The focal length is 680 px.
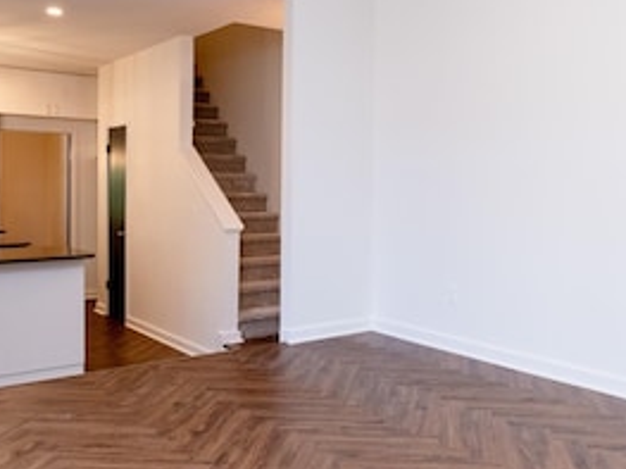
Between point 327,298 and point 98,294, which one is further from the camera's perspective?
point 98,294

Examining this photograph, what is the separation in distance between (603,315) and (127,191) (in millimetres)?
5262

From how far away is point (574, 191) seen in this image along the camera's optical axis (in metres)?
3.94

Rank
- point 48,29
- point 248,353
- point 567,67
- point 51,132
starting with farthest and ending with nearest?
point 51,132, point 48,29, point 248,353, point 567,67

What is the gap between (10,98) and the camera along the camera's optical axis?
8121mm

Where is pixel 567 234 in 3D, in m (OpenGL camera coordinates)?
(1.55, 0.00, -4.00)

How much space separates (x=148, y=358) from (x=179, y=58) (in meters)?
2.76

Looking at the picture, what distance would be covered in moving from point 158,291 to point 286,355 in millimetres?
2506

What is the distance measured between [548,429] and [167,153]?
175 inches

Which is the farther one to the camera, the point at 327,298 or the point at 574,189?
the point at 327,298

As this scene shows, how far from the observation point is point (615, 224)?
373cm

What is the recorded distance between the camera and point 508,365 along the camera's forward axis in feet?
14.3

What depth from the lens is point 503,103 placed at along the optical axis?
4.33 metres

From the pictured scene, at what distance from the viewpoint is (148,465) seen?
3063mm

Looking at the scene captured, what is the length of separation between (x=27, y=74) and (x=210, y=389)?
564 centimetres

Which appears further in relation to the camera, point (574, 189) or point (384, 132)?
point (384, 132)

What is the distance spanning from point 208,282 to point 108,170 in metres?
2.72

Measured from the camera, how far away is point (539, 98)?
4.11 meters

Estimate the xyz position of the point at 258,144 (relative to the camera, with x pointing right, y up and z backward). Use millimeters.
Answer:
(-553, 983, -7348)

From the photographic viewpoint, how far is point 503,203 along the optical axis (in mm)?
4374

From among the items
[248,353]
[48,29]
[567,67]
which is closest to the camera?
[567,67]

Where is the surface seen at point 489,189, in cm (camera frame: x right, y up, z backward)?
(119, 31, -447)
